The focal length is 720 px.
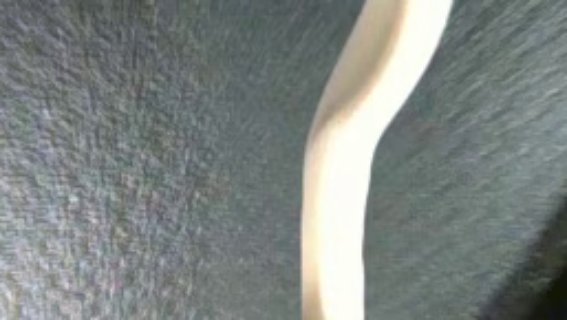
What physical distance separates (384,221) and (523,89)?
0.101 ft

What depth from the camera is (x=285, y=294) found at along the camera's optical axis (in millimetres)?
126

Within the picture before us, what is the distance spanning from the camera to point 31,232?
0.386ft

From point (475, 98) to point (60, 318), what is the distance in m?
0.079

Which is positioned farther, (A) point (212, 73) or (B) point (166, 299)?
(B) point (166, 299)

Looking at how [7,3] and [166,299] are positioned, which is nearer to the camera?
[7,3]

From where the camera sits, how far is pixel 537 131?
0.361 feet

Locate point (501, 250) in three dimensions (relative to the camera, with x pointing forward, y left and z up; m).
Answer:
(0.122, -0.038, -0.016)

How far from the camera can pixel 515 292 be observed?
0.418 ft

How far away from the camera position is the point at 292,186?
0.373 ft

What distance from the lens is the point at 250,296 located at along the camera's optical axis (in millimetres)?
125

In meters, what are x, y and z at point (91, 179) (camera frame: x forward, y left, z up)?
(0.112, 0.029, -0.003)

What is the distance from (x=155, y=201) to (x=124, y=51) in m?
0.026

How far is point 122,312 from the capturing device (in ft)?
0.416

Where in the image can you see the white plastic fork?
(378, 65)

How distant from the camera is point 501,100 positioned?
10.7 cm
